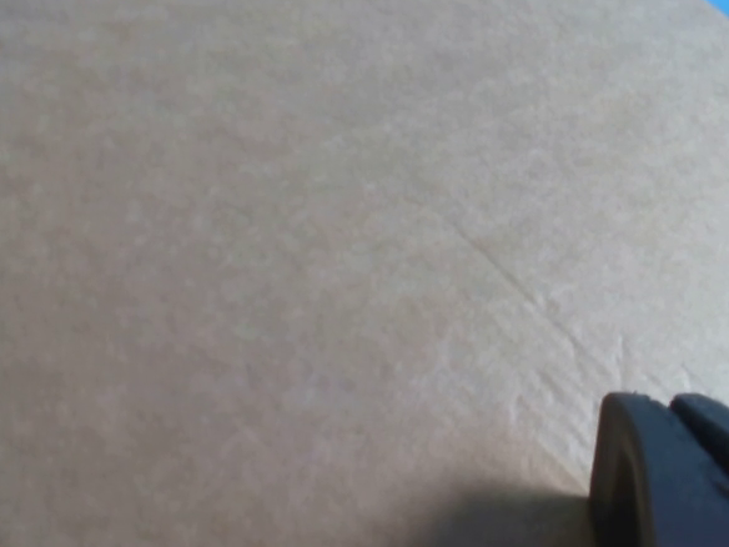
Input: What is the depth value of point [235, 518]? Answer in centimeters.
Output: 9.8 cm
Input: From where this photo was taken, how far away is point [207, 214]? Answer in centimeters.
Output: 12.7 cm
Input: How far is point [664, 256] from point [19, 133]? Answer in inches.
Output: 5.0 in
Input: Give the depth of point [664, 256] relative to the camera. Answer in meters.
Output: 0.162 m
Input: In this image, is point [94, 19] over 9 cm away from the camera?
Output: Yes
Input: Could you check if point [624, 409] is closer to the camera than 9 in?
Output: Yes
